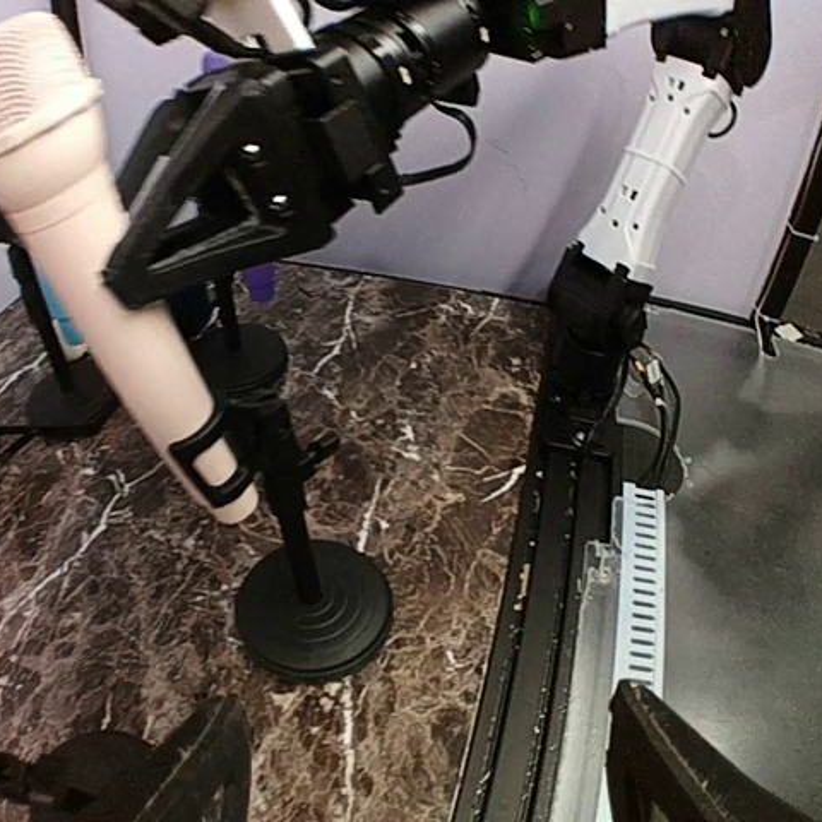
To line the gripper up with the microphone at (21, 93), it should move one hundred ten millimetres to the left and one hundred nineteen millimetres up.
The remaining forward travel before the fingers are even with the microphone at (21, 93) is eighty millimetres.
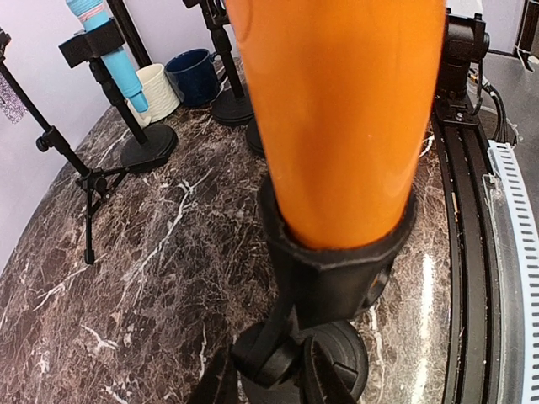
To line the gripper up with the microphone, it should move two hundred twelve millimetres to the left and one hundred ninety-five millimetres up.
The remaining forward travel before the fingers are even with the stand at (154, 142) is three hundred eighty-nine millimetres.
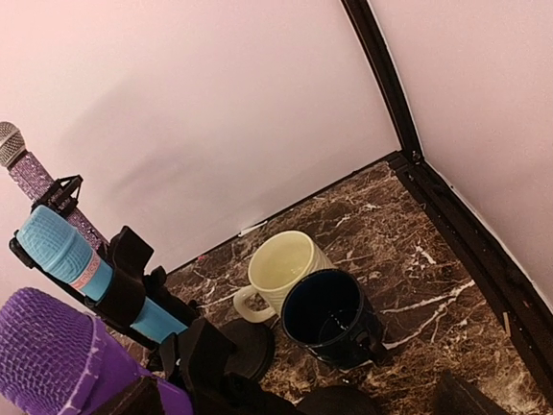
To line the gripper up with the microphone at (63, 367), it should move seventy-four millimetres to the left and fifteen millimetres up.
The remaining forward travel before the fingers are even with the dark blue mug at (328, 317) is two hundred thirty-three millimetres.
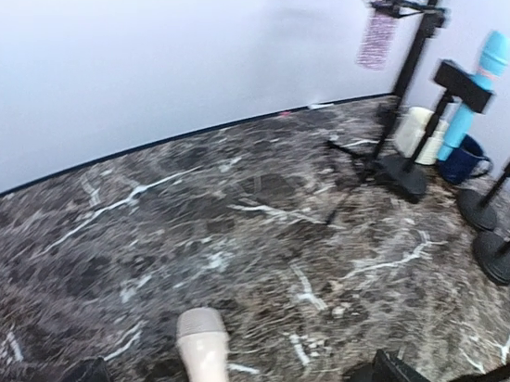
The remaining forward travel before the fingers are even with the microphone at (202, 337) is one hundred forty millimetres.
